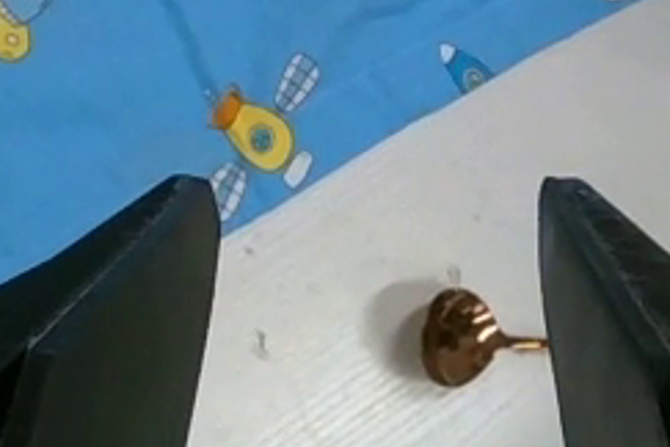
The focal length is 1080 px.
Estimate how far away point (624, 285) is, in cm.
10.1
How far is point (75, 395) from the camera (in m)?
0.09
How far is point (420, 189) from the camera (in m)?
0.45
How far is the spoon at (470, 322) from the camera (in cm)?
44.2
